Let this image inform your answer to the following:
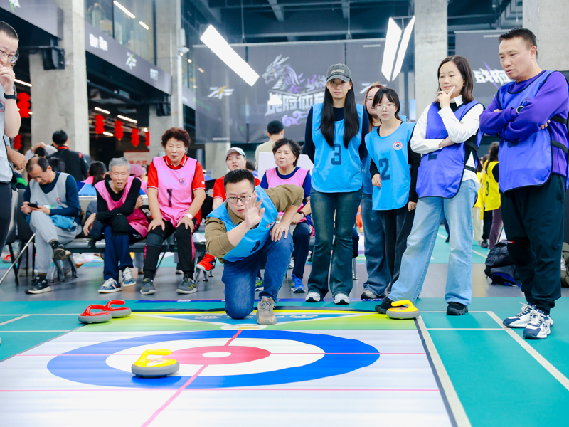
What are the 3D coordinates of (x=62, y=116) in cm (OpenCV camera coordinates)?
(-474, -208, 1086)

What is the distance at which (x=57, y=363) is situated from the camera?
250cm

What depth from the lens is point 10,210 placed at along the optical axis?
10.1 feet

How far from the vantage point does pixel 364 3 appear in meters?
17.0

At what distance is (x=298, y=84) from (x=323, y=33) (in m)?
6.20

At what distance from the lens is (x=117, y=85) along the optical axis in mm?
15794

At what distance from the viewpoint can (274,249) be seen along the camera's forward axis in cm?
346

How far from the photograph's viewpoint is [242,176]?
119 inches

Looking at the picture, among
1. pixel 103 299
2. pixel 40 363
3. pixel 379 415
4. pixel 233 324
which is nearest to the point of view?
pixel 379 415

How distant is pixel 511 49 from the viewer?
2905mm

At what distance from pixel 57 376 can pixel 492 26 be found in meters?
19.1

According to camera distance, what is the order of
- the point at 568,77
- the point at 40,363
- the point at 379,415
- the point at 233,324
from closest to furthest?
the point at 379,415 < the point at 40,363 < the point at 233,324 < the point at 568,77

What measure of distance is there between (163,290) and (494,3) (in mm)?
15866

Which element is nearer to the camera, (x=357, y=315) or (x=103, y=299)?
(x=357, y=315)

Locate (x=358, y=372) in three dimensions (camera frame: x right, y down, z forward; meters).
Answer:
(0.33, 0.71, 2.26)

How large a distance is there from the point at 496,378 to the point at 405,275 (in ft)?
4.28

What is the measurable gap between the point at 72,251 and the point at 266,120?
817 cm

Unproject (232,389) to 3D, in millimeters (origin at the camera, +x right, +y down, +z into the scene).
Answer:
(-215, 724, 2077)

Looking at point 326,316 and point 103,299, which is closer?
point 326,316

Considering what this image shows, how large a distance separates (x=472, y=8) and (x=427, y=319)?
1667cm

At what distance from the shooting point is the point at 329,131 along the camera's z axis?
150 inches

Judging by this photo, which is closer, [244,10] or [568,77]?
[568,77]

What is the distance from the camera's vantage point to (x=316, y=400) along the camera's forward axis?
6.36ft
